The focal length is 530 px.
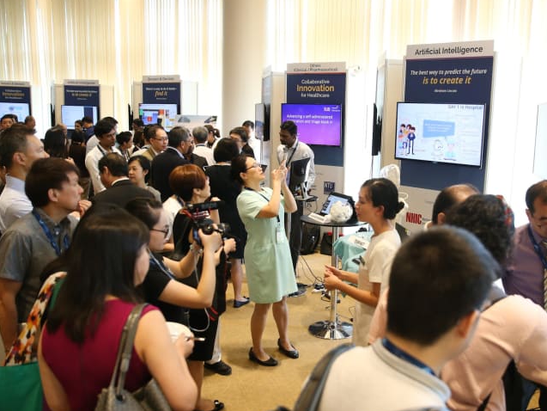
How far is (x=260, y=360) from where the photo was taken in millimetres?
3674

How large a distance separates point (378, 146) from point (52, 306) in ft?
15.1

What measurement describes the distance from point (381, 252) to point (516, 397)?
2.74 feet

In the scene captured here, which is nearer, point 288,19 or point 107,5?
point 288,19

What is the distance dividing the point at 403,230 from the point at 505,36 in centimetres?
348

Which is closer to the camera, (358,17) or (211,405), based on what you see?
(211,405)

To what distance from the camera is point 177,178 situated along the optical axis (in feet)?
9.64

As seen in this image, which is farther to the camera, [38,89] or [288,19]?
[38,89]

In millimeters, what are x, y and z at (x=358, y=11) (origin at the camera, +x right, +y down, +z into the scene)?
(1200, -2728, 7360)

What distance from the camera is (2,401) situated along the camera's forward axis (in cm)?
159

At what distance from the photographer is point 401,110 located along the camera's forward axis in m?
4.81

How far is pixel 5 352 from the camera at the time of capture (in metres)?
2.29

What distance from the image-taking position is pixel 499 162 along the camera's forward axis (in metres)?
5.63

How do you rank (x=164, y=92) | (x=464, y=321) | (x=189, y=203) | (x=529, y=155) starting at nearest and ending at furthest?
1. (x=464, y=321)
2. (x=189, y=203)
3. (x=529, y=155)
4. (x=164, y=92)

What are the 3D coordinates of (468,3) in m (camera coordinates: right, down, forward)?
(2.22, -2.31, 5.90)

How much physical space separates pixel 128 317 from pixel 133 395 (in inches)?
7.7

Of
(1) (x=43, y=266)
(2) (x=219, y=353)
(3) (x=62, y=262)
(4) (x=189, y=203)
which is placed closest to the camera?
(3) (x=62, y=262)

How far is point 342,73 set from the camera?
19.9 ft

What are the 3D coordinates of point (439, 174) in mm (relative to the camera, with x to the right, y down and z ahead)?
(1518, -288, 4743)

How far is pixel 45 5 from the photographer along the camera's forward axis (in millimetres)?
13228

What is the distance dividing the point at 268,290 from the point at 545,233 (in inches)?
70.4

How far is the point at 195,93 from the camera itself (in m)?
10.2

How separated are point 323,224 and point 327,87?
2.57 meters
